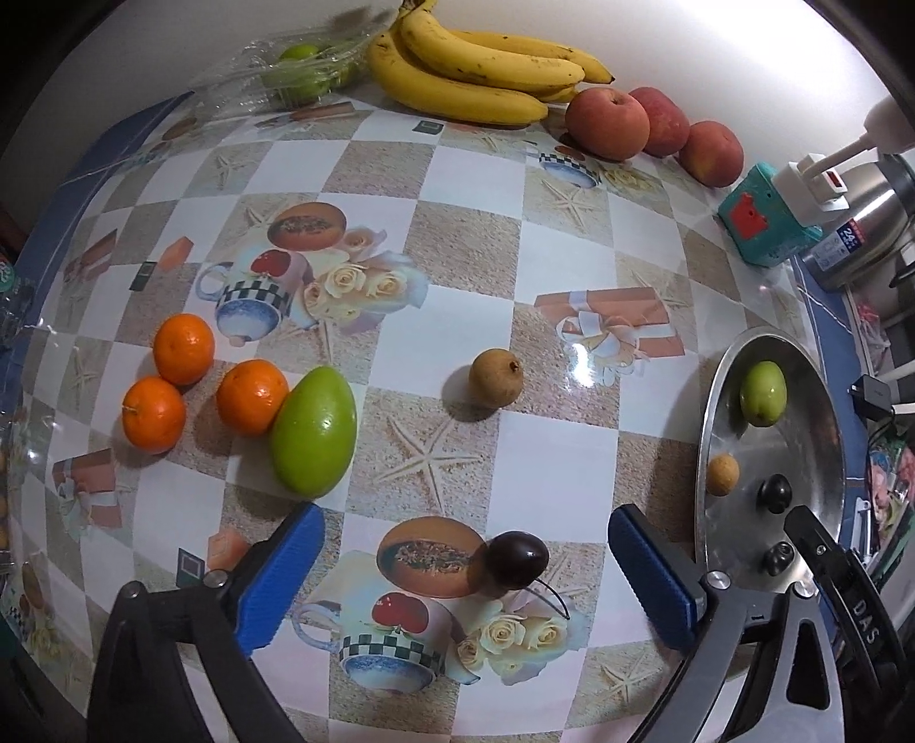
Input: Which direction, right or left, would a robot push the mandarin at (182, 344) to get it to the small brown fruit at (497, 375)?
Output: Right
Input: With the green fruit at (313, 437) as the goal, is the required motion of the small brown fruit at (497, 375) to the left or to the right in the image?
Output: Left
Input: Is the small brown fruit at (497, 375) too wide for the jaws at an opening of 13 mm? True or false?
Output: True
